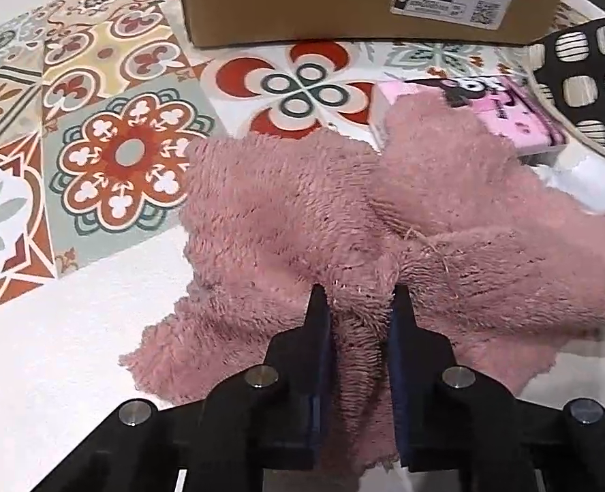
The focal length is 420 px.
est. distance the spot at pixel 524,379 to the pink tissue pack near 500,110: 10.4cm
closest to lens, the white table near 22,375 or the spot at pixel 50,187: the white table near 22,375
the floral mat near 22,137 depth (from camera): 18.4cm
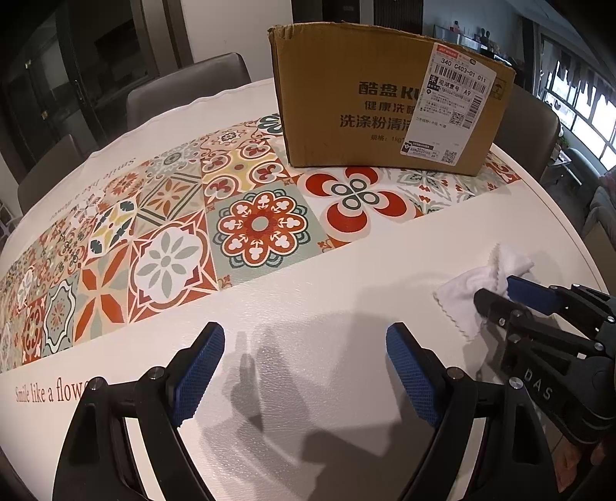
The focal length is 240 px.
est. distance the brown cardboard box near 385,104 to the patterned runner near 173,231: 22.6cm
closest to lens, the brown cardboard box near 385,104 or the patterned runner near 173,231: the brown cardboard box
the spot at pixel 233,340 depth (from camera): 14.2cm
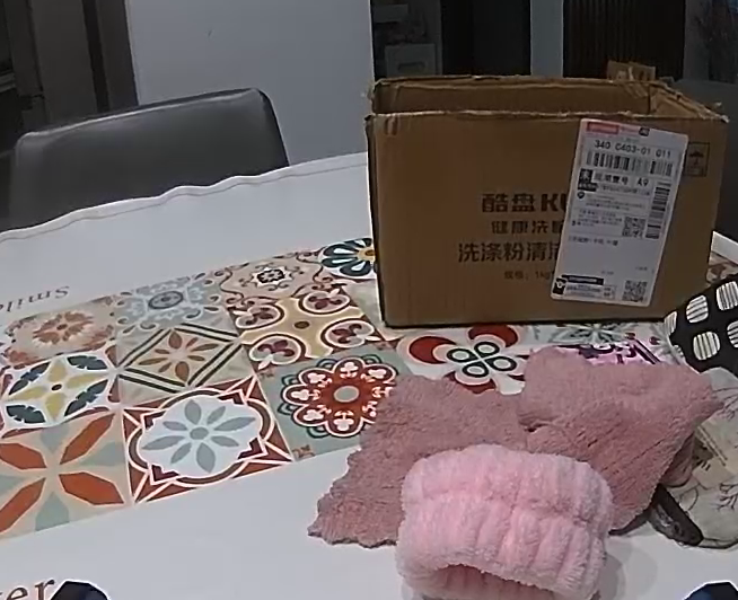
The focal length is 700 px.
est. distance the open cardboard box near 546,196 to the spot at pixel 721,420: 17.8cm
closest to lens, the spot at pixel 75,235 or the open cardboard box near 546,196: the open cardboard box near 546,196
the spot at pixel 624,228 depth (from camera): 43.3cm
